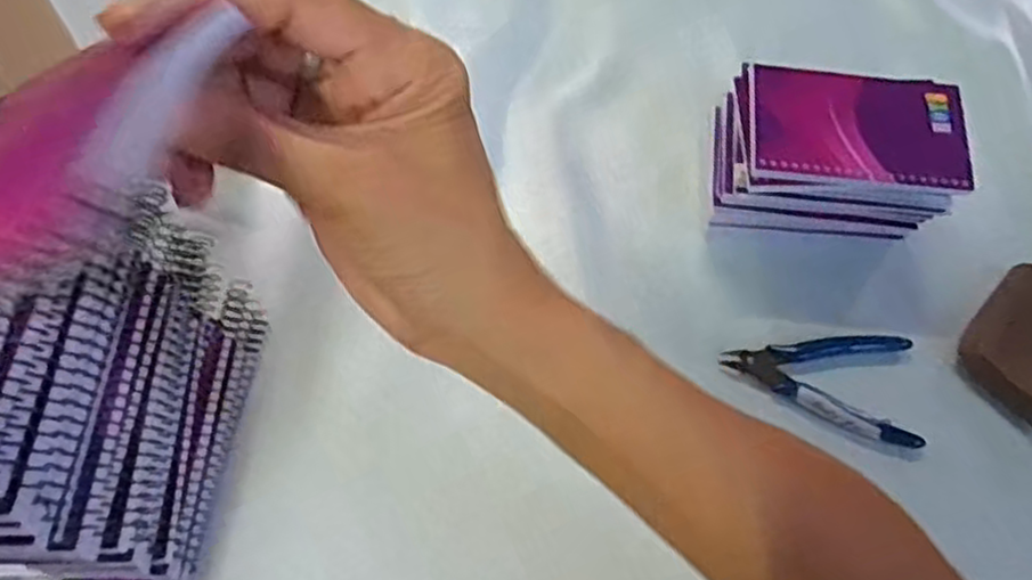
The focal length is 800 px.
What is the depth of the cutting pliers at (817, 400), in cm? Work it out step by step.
Edges: (720, 355), (911, 346)
Actual size across the line of sight ~ 11.7 cm
Apparent size = sqrt((911 - 720)**2 + (355 - 346)**2) = 191 px
Depth = focal length * actual size / apparent size = 800 * 11.7 / 191 = 49.0 cm
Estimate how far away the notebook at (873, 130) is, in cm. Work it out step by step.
Edges: (747, 120), (969, 139)
Actual size across the line of sight ~ 13.5 cm
Apparent size = sqrt((969 - 747)**2 + (139 - 120)**2) = 223 px
Depth = focal length * actual size / apparent size = 800 * 13.5 / 223 = 48.4 cm
